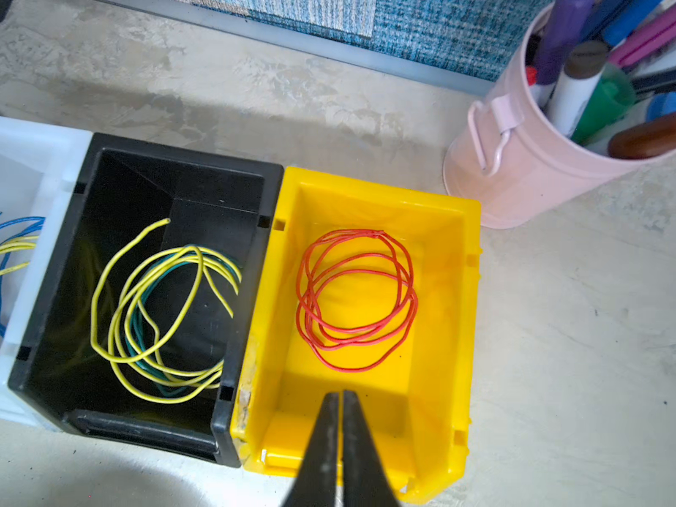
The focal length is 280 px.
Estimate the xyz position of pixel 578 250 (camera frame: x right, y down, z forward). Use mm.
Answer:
(208, -2, 244)

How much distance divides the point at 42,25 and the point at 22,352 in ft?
1.037

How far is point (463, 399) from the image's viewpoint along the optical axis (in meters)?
0.154

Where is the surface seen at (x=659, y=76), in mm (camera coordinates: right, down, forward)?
(157, -81, 136)

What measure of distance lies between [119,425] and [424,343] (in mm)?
205

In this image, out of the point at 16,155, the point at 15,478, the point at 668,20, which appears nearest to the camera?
the point at 668,20

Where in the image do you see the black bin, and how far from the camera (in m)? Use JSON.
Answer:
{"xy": [203, 184], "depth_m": 0.198}

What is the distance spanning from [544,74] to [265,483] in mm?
304

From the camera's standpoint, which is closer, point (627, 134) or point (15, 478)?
point (627, 134)

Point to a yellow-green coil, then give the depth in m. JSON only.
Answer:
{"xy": [178, 254], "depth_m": 0.195}

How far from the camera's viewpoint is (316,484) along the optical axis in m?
0.061

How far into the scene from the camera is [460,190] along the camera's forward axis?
0.758ft

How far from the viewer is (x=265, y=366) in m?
0.165

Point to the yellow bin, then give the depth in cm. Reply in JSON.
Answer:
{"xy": [445, 351], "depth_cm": 17.4}

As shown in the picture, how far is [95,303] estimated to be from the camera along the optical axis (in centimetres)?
17.8

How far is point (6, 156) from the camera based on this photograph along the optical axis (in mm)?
200

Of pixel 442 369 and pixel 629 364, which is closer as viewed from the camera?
pixel 442 369

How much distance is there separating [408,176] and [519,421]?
20.6 cm

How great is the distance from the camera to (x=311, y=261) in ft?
0.769

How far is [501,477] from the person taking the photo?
0.709 ft
